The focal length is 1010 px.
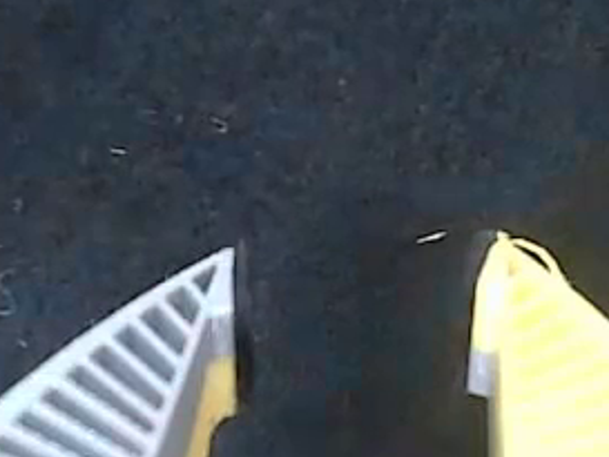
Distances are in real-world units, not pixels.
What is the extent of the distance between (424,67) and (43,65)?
5.4 cm

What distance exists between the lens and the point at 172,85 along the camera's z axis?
143mm

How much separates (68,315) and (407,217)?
4.9cm

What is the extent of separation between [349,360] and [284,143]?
32 mm

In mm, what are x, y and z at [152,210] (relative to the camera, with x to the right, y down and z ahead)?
(-21, -3, 143)

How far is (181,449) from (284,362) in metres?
0.042

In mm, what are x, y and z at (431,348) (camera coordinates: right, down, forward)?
(18, 17, 145)

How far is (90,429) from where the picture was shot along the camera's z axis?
0.323 ft

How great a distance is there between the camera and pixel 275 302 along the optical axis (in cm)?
14.4

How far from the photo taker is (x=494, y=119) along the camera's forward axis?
145 mm

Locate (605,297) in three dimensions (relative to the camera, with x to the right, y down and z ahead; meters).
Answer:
(0.043, 0.010, 0.147)

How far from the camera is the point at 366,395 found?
145 millimetres

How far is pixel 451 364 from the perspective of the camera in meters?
0.146

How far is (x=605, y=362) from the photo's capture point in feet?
0.354

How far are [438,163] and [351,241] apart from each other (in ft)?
0.055

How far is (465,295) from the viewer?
0.146 meters

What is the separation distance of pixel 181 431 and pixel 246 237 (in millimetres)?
44

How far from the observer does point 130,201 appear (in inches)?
5.61
